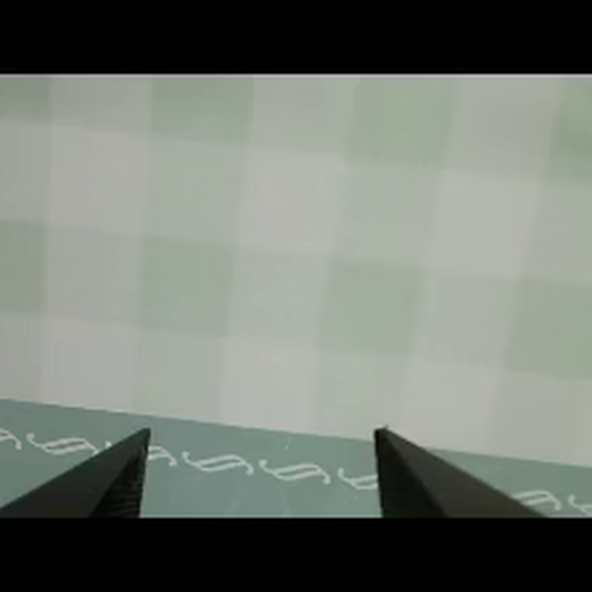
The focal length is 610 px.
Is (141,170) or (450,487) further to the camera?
(141,170)

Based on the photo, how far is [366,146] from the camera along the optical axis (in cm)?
24.5

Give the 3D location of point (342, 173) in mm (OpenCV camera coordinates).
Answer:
(35, -64, 247)

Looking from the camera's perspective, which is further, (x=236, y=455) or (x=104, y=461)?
(x=236, y=455)

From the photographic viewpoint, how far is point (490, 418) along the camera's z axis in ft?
0.882

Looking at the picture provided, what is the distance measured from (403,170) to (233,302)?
0.290 feet

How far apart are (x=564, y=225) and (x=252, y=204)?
0.129 metres

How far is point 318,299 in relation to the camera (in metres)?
0.259

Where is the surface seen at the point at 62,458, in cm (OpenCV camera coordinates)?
(-8.8, 5.8, 27.6)

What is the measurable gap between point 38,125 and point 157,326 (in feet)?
0.309

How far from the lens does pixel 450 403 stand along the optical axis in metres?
0.268

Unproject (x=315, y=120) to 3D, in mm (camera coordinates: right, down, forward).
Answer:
(24, -85, 243)

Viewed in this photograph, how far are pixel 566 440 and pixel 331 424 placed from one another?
0.105 m

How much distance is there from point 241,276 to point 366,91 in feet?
0.292

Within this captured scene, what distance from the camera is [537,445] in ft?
0.889

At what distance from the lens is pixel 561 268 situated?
25.5 cm

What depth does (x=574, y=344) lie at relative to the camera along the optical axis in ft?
0.859

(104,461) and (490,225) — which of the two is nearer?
(104,461)

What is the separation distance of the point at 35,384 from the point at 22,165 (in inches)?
3.70

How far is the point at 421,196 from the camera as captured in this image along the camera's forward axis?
0.818 ft

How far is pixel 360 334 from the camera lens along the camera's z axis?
262 millimetres
